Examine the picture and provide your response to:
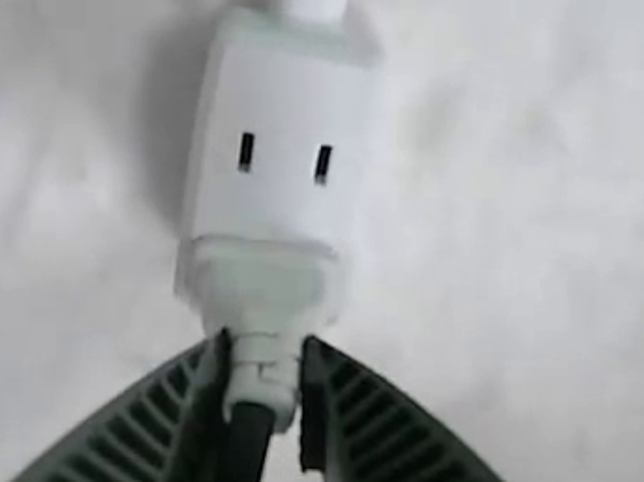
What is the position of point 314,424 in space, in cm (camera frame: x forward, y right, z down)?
(12.1, -0.1, 2.6)

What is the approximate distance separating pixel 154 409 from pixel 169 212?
2.83 inches

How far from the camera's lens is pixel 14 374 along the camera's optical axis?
18.6cm

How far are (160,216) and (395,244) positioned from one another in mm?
50

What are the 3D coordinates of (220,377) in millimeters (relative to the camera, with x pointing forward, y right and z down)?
(122, -15, 20)

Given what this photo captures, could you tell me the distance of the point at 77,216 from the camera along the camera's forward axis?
174 mm

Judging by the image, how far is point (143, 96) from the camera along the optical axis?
0.542 feet

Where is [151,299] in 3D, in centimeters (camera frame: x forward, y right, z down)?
(18.1, -3.6, 1.2)

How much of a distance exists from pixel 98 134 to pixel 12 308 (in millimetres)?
43

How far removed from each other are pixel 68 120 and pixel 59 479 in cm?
8.9

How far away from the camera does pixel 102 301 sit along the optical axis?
181mm

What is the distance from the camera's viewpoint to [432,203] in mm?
179

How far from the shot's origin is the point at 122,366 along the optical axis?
18.6 centimetres

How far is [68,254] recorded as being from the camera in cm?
17.7

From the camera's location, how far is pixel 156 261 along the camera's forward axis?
17.8cm

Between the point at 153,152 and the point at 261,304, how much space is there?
5.3cm

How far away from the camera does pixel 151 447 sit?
10.3cm
